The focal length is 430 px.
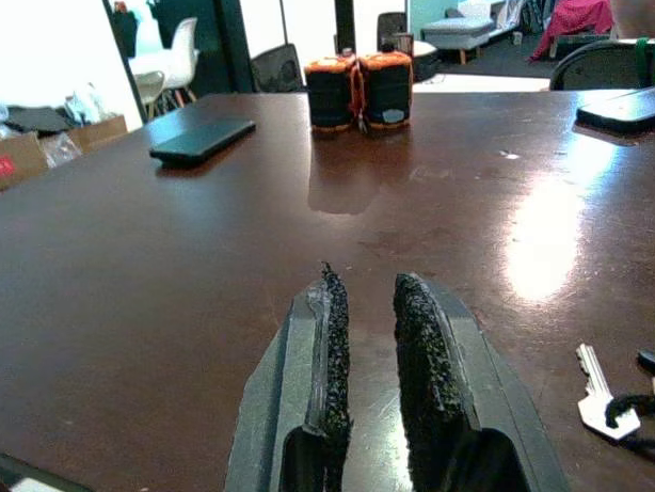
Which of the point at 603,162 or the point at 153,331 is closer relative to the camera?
the point at 153,331

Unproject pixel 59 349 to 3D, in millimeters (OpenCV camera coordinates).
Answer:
(-163, 63, 265)

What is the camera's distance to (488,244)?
1.012 ft

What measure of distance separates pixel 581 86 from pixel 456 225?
0.774 meters

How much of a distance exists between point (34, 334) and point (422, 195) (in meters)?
0.311

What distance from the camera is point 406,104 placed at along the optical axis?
562mm

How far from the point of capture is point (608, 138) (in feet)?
1.495

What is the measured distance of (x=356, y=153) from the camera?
496 mm

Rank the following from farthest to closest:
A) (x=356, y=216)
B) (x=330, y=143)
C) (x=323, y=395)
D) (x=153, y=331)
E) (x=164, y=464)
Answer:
(x=330, y=143), (x=356, y=216), (x=153, y=331), (x=164, y=464), (x=323, y=395)

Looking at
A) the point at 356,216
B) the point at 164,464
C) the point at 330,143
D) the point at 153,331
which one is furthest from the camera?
the point at 330,143

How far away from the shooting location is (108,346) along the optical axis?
0.263 m

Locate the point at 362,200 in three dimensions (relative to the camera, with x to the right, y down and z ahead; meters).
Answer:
(0.031, -0.042, 0.395)

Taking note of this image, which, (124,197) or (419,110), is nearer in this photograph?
(124,197)

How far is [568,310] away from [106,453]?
0.808ft

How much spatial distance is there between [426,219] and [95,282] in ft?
0.850

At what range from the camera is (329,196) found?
1.346ft

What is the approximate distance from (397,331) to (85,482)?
0.165m

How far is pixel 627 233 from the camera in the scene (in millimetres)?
300

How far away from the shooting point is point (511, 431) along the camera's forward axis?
0.221 ft

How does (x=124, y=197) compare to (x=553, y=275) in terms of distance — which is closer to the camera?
(x=553, y=275)

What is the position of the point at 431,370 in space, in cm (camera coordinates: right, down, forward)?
(1.8, 2.2, 7.7)

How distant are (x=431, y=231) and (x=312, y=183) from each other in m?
0.153

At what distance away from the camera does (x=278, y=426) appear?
6.8 cm
